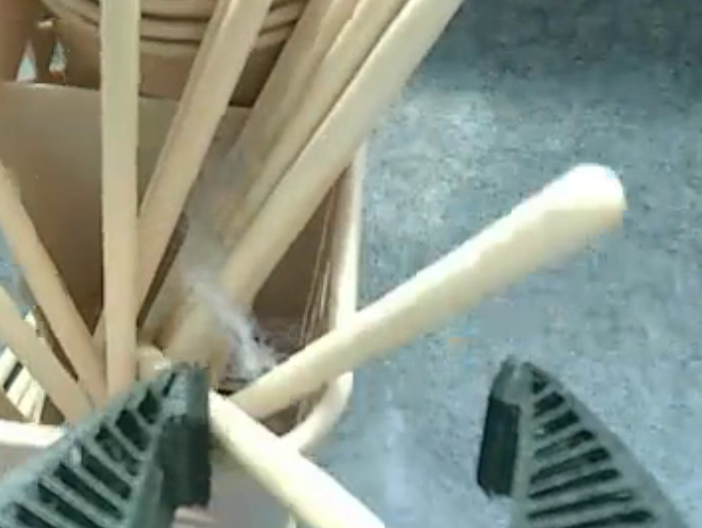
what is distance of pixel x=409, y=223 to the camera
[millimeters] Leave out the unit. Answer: 336
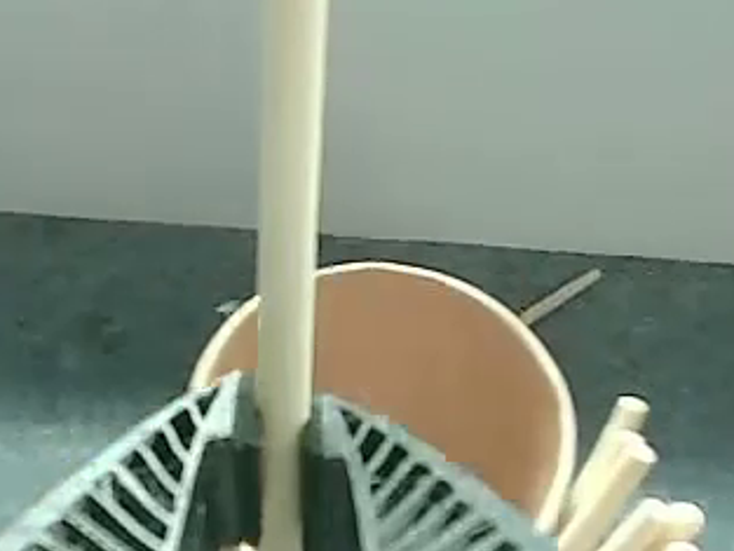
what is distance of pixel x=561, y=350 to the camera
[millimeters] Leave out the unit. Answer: 441
